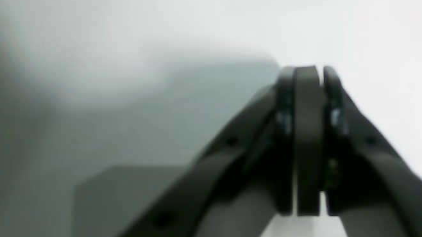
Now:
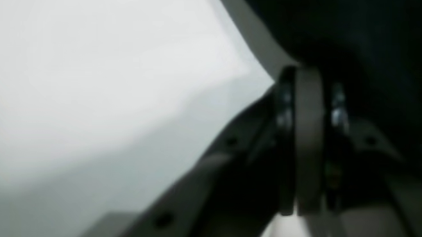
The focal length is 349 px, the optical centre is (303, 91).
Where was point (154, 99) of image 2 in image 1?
out of view
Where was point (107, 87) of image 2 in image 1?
out of view
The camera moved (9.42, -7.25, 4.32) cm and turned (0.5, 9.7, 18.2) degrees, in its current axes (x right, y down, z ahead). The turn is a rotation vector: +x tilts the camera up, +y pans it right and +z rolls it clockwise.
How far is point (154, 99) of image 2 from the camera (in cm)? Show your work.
Match in image 1: out of view, so can't triangulate
Depth by eye ≈ 11.9 cm
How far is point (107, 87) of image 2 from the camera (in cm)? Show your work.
Match in image 1: out of view, so can't triangulate
Depth by eye ≈ 11.6 cm
